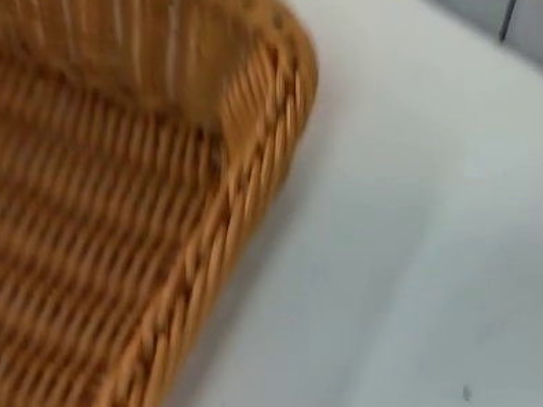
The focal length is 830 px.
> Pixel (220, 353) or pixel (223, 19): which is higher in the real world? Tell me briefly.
Pixel (223, 19) is higher.
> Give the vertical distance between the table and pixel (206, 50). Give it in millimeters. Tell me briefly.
It's 45 mm up.
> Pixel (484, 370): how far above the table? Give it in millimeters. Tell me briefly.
It's 0 mm up.
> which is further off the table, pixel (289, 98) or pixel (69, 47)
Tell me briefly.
It's pixel (289, 98).
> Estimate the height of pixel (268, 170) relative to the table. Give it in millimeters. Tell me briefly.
It's 65 mm up.
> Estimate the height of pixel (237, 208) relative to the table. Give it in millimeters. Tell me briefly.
Its height is 65 mm.
